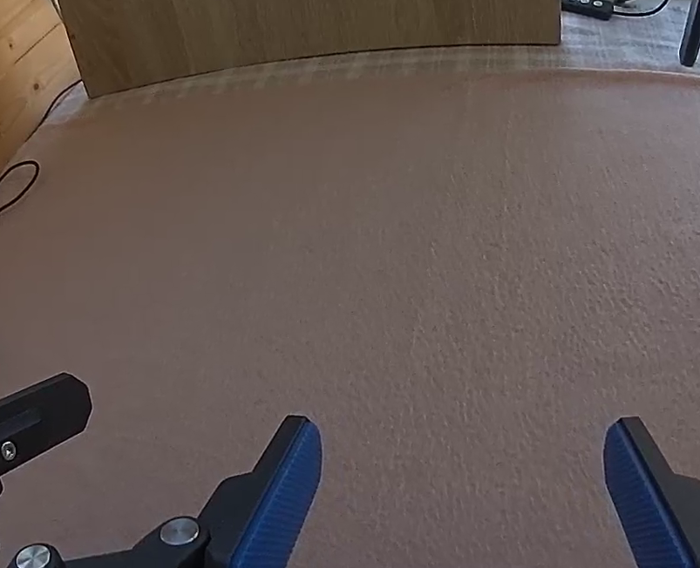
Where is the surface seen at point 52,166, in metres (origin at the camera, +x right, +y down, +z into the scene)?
(-0.333, -0.125, 0.518)

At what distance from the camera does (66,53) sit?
0.64 m

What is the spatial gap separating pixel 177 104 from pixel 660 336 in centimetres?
48.3

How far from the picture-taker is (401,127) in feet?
1.26

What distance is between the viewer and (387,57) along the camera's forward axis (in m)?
0.46

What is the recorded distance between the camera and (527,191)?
0.31 m

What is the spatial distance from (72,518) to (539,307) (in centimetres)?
28.8

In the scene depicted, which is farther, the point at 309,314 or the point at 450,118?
the point at 450,118

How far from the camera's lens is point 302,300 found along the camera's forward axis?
30.7 centimetres

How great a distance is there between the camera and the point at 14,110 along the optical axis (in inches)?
22.48

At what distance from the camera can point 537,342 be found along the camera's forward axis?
25.1 cm

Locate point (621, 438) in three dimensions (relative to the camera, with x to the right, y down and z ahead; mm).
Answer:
(52, 31, 93)

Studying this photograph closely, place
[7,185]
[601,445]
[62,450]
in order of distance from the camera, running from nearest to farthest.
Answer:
[601,445]
[62,450]
[7,185]

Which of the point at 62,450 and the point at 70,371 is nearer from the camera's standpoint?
the point at 62,450

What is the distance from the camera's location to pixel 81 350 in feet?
1.10

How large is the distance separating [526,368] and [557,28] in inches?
12.68

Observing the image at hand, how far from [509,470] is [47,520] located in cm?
26.6

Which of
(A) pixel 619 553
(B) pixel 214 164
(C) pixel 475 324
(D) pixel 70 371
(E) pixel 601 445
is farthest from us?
(B) pixel 214 164

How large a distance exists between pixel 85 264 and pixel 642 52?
0.49m

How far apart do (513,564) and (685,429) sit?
99 mm

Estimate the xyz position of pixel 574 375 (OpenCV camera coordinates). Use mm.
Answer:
(104, 43, 235)

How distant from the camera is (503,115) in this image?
0.36 metres

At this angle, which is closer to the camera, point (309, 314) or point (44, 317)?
point (309, 314)
